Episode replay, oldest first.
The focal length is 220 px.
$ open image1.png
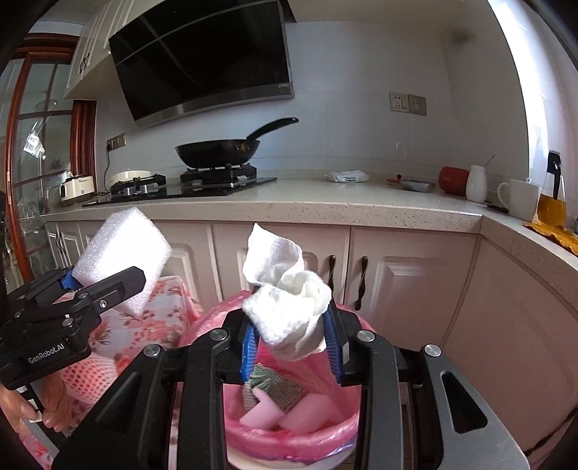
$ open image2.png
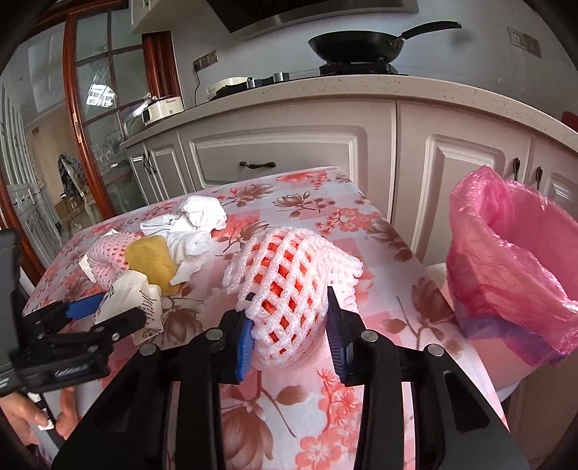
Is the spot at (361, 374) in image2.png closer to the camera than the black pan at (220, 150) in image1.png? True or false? true
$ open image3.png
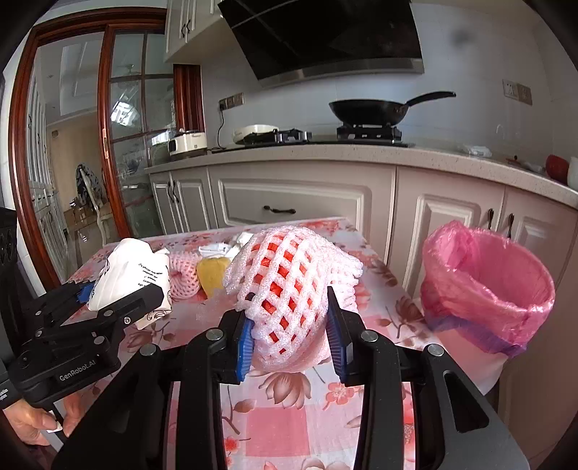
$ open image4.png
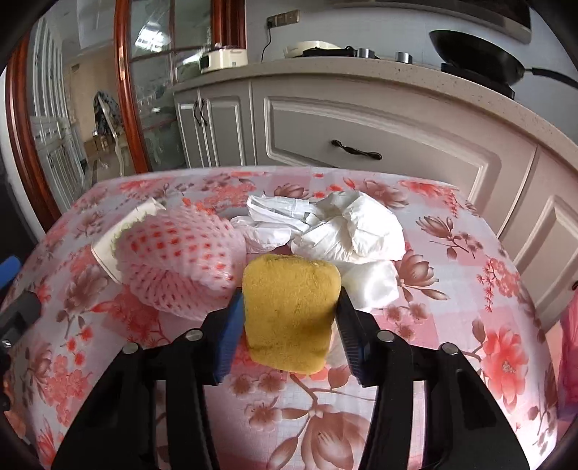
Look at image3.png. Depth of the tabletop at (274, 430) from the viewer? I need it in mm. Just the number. 150
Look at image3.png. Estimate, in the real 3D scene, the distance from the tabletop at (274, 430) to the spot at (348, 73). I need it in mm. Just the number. 1275
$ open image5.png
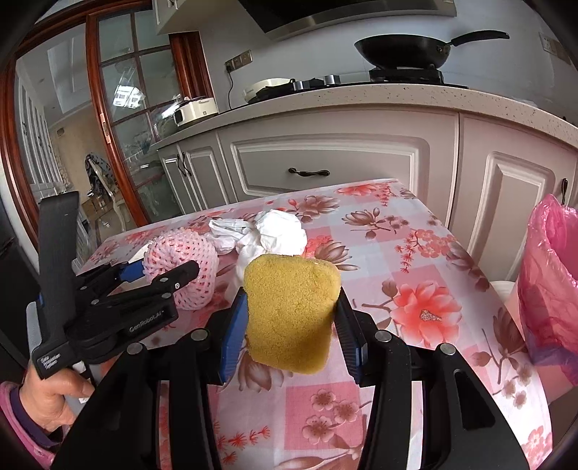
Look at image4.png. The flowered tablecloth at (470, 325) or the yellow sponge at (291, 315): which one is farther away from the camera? flowered tablecloth
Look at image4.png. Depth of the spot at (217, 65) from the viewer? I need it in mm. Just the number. 906
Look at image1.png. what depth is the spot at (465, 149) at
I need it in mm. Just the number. 742
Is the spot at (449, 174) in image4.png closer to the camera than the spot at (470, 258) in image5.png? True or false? false
